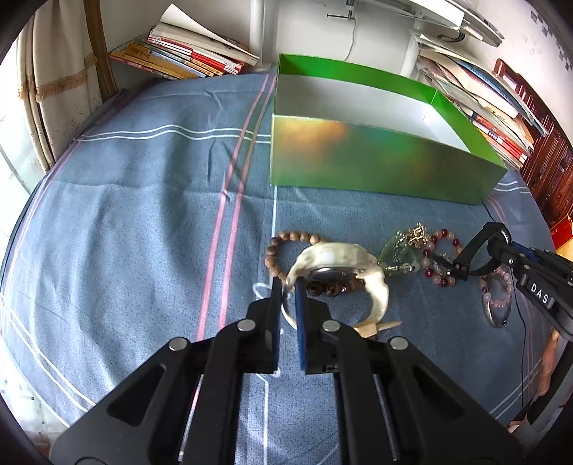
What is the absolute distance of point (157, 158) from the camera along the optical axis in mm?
209

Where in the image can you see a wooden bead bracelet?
(287, 238)

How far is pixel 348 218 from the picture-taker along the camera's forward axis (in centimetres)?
18.5

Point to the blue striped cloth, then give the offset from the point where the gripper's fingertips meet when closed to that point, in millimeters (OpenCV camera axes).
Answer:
(143, 215), offset (-130, -45, 40)

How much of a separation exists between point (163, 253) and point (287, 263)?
98 mm

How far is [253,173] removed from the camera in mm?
205

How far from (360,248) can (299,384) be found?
0.094 m

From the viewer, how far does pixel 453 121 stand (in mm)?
239

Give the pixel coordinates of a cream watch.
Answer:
(340, 261)

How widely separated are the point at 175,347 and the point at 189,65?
1.500 feet

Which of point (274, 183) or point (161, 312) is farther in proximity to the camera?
point (274, 183)

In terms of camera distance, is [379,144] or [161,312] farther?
[379,144]

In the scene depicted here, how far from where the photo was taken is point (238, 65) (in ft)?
1.086

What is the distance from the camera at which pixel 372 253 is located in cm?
16.8

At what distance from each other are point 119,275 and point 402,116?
17.51 inches

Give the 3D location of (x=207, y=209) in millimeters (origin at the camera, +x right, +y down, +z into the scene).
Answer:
(-67, -15, 180)

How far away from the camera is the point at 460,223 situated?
0.638 feet

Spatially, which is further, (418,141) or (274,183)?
(274,183)

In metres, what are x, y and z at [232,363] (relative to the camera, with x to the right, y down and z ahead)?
(-0.017, 0.042, 0.058)

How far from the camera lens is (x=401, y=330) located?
0.440ft
